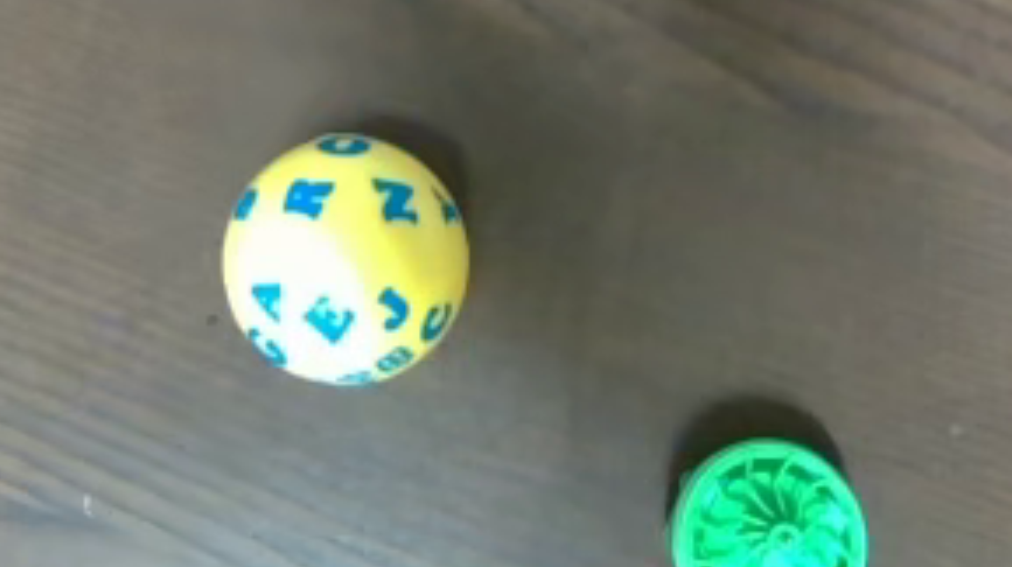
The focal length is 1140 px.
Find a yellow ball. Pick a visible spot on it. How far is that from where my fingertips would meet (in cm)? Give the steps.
Where the fingertips would meet: at (472, 561), depth: about 9.5 cm
Yellow ball: at (348, 239), depth: about 28.1 cm
Ahead = object depth - fingertip depth = 28.1 - 9.5 = 18.6 cm
Right of the fingertips: about -3.3 cm
Down from the fingertips: about -1.4 cm
Distance = sqrt(ahead^2 + right^2 + down^2) = sqrt(18.6^2 + (-3.3)^2 + (-1.4)^2) = 18.9 cm
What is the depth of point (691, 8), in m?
0.369
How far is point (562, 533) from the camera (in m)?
0.324
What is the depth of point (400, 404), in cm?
33.3
